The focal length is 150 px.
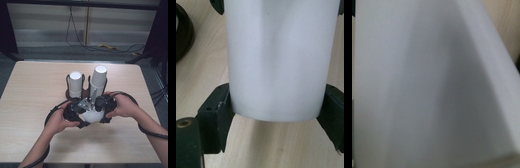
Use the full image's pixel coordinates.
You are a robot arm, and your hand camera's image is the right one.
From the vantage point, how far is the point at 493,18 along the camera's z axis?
160mm

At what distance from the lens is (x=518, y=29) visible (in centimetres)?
16.7

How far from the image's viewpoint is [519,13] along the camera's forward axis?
0.164m

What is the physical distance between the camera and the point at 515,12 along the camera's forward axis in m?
0.163

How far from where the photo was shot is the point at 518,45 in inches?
6.69

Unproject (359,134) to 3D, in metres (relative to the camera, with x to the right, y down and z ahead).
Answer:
(-0.033, 0.022, 0.062)

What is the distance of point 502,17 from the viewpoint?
16.2 centimetres

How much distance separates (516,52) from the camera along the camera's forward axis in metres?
0.171

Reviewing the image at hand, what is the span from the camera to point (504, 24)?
0.163 metres

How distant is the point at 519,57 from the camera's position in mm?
172

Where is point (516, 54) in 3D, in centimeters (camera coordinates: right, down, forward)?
(8.7, -3.2, 17.1)
